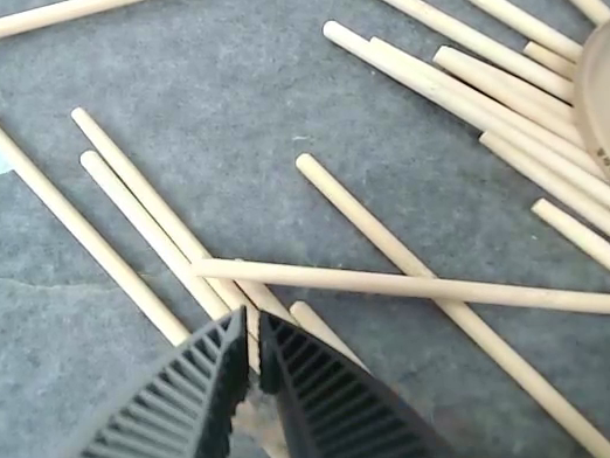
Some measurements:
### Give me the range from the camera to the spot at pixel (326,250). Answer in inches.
Roughly 6.0 in.

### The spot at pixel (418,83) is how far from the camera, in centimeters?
Roughly 16.7 cm.

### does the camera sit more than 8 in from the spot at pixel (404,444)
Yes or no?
No.

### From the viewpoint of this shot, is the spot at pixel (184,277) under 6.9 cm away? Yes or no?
No.

